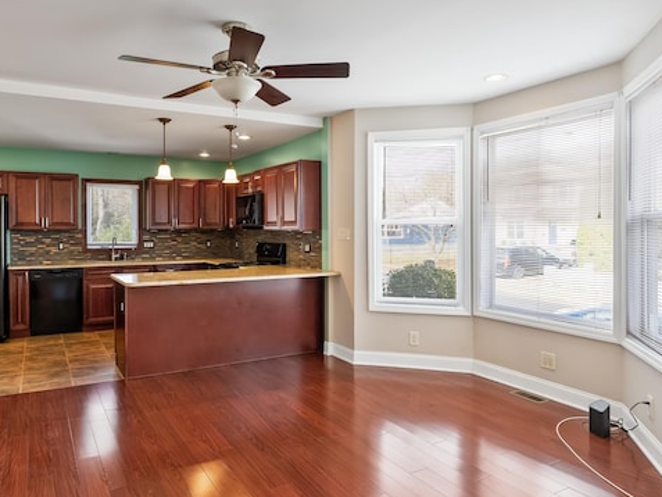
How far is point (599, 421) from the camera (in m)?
2.977
